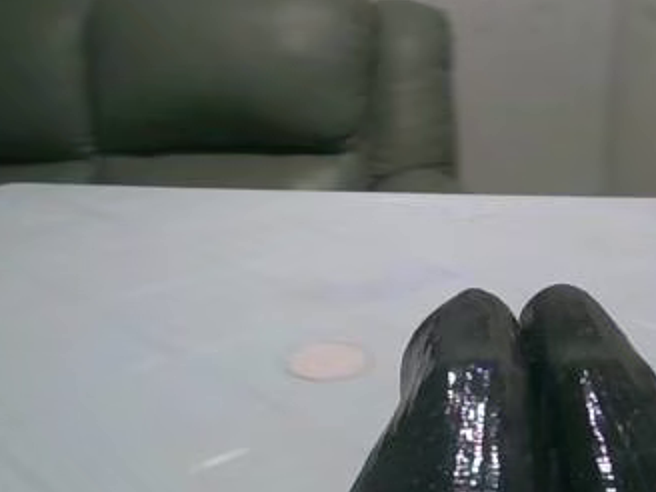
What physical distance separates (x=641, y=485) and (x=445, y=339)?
27 mm

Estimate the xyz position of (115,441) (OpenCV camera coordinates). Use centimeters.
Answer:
(-9.8, 9.1, 39.4)

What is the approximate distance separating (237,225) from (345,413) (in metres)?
0.446

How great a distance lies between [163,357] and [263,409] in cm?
8.7

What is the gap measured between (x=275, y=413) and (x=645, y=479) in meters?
0.359

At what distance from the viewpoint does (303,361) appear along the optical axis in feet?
1.525

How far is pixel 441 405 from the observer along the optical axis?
0.070 m

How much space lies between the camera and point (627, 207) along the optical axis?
78.1 cm

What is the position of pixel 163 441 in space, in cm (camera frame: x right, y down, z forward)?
(-7.6, 9.1, 39.1)

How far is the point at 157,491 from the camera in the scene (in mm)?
353

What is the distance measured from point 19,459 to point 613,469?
0.367 meters

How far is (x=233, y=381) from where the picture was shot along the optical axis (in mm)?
445

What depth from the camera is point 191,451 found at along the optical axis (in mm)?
382

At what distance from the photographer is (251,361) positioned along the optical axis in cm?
46.8

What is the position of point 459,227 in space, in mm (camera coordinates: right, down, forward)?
(128, -19, 785)

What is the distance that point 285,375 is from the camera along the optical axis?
45.0 cm

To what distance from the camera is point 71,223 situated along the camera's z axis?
0.858 m
